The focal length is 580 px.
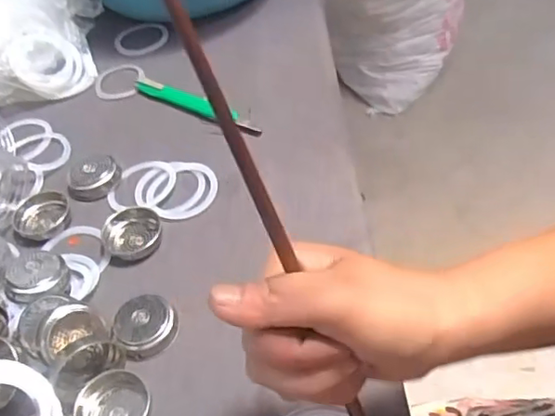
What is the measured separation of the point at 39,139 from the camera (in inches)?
21.11

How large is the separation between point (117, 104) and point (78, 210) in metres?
0.133

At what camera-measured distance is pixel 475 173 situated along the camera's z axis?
1410mm

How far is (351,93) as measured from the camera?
1.568m

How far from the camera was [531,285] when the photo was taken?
0.815ft

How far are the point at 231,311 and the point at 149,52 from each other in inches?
17.98

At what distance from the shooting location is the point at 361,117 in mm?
1538

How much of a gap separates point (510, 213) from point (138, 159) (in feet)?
3.387

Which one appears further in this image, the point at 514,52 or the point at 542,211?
the point at 514,52

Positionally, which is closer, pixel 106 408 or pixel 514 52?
pixel 106 408

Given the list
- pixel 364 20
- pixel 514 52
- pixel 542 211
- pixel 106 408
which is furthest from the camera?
pixel 514 52

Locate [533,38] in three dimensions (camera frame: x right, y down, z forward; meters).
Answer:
(0.740, -0.491, 1.695)

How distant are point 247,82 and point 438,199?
89.0 centimetres

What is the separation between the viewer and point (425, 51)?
1.535m

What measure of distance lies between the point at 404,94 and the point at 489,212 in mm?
408

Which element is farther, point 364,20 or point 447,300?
point 364,20

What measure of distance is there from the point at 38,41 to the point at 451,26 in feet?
4.017

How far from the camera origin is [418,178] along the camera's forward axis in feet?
4.564

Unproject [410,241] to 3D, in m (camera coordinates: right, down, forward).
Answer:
(0.284, 0.073, 1.249)

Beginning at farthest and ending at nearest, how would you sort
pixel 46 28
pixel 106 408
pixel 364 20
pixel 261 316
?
pixel 364 20, pixel 46 28, pixel 106 408, pixel 261 316

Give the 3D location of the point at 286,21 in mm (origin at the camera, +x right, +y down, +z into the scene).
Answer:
(10, -197, 616)

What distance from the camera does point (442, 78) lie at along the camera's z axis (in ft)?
5.186

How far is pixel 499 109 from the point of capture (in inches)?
61.36
